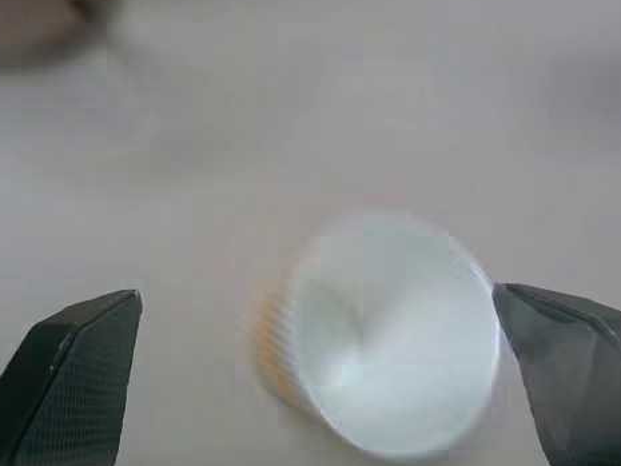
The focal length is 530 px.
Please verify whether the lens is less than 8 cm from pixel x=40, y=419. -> Yes.
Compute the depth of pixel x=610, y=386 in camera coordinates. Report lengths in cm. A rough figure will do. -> Approximately 7 cm.
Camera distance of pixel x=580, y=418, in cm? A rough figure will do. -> Approximately 8 cm.
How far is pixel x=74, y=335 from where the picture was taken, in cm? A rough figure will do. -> Approximately 7 cm.
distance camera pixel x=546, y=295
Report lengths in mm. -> Approximately 94 mm.
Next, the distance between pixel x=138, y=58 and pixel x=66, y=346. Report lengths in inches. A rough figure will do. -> Approximately 8 in.
